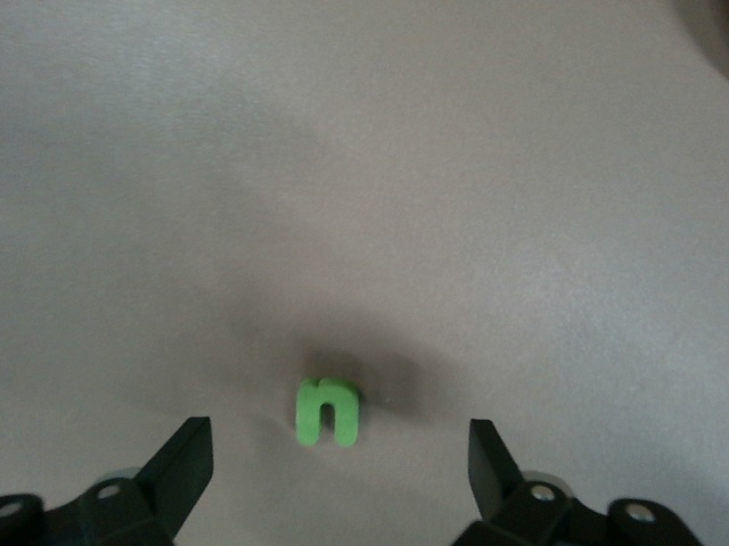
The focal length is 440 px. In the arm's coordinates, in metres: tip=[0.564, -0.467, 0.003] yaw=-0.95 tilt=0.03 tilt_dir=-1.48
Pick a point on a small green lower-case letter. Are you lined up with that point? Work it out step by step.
Small green lower-case letter: pixel (333, 391)
Spot straight below the gripper: (340, 444)
Gap right in the picture ≈ -0.002 m
Gap up in the picture ≈ 0.020 m
Picture right, in the arm's axes = (cos(yaw), sin(yaw)) = (cos(-0.95), sin(-0.95)) = (0.582, -0.813)
Picture up, in the arm's axes = (-sin(yaw), cos(yaw)) = (0.813, 0.582)
Move = gap right × picture right + gap up × picture up = -0.002 × (0.582, -0.813) + 0.020 × (0.813, 0.582) = (0.015, 0.013) m
Target = tip + move = (0.564, -0.467) + (0.015, 0.013) = (0.579, -0.454) m
Length of the move = √(0.015² + 0.013²) = 0.01985 m
Lined up (within 0.02 m)? 0.01985 < 0.02, so yes
